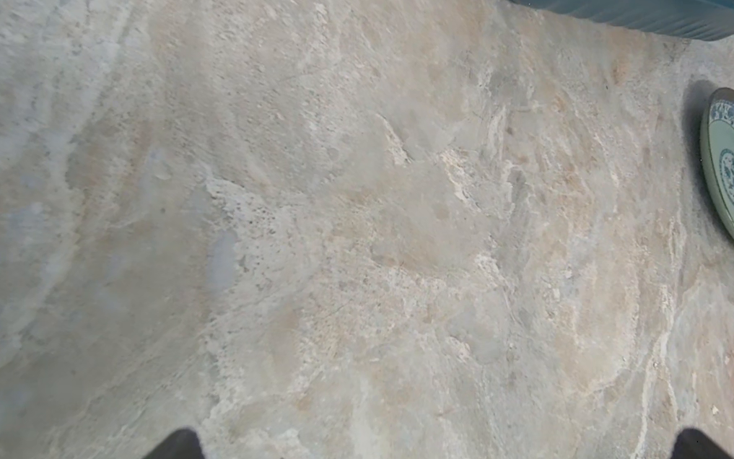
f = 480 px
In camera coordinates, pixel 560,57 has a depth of 29.5 centimeters.
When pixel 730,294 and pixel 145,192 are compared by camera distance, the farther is pixel 730,294.
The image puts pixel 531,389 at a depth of 24.0 centimeters.
